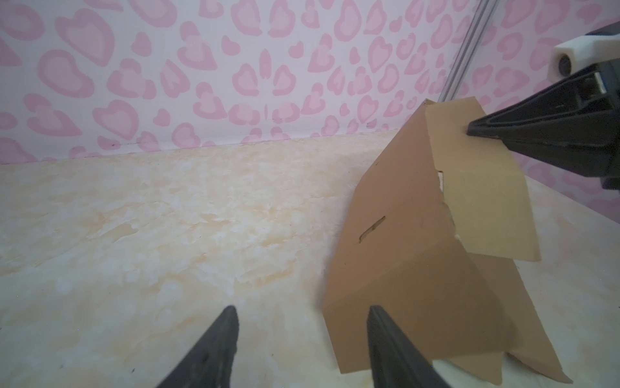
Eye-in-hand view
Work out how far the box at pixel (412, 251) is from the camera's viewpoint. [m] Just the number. 0.139
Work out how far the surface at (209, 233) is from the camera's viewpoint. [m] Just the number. 0.312
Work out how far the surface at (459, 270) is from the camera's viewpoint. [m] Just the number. 0.119
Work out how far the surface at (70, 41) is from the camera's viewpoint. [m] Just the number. 0.359
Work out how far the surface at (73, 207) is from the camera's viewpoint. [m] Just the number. 0.326
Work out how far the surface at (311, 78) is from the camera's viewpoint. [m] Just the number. 0.540
